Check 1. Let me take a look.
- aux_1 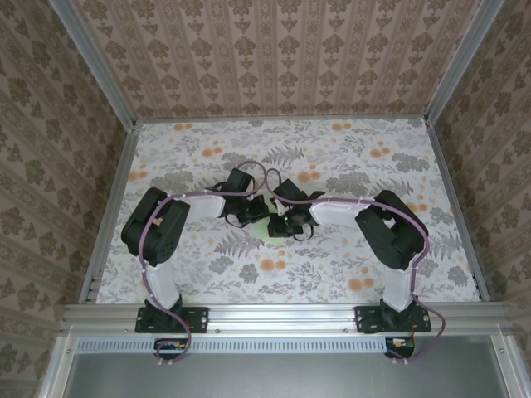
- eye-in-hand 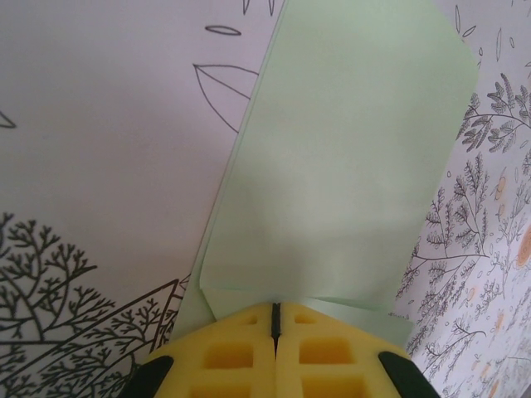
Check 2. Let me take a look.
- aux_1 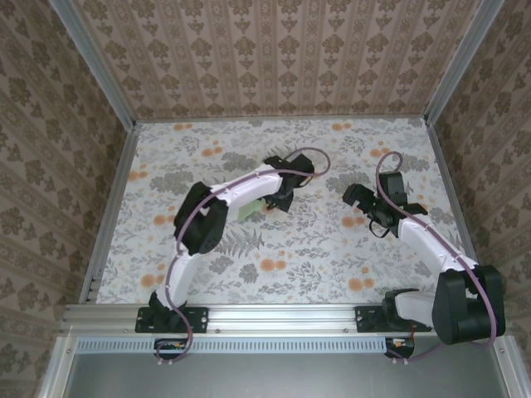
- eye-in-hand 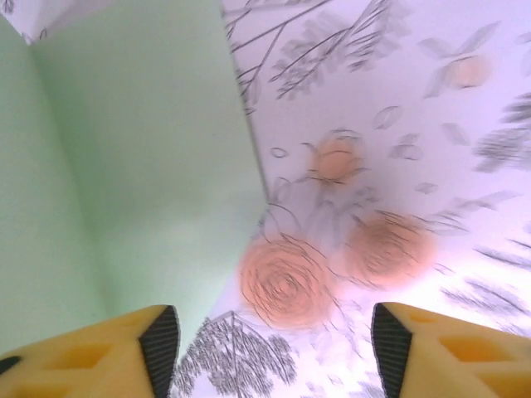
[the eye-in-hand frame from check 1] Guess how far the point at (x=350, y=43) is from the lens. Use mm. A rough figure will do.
about 86 mm
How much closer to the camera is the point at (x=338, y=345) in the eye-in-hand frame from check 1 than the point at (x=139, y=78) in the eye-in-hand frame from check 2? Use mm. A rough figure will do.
64 mm
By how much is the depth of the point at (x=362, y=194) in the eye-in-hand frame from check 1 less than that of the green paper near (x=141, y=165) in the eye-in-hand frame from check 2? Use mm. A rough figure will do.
38 mm
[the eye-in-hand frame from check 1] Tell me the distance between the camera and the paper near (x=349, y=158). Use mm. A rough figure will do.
about 97 mm
